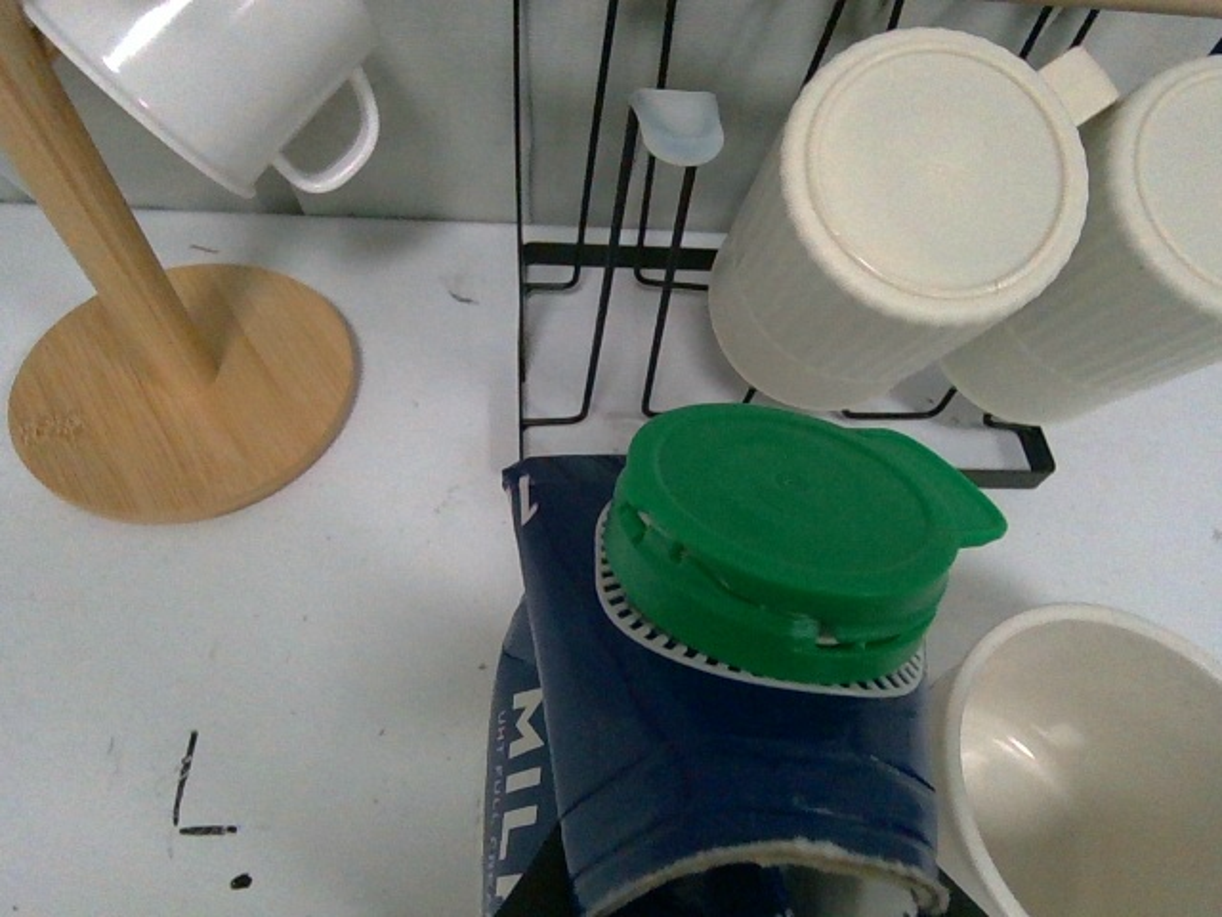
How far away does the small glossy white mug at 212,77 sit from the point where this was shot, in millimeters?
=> 199 millimeters
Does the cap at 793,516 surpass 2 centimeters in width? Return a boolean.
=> True
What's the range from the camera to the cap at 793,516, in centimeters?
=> 7.2 centimeters
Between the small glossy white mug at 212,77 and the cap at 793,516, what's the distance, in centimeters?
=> 20.7 centimeters
